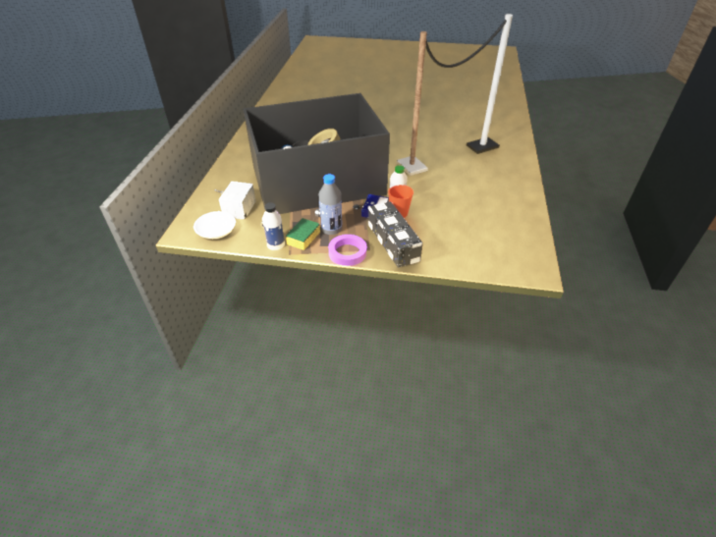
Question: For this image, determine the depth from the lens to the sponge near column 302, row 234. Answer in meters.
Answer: 1.38

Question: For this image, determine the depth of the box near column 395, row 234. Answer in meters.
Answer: 1.33

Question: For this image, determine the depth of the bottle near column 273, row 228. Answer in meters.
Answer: 1.33

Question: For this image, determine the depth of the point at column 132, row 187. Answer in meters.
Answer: 1.42

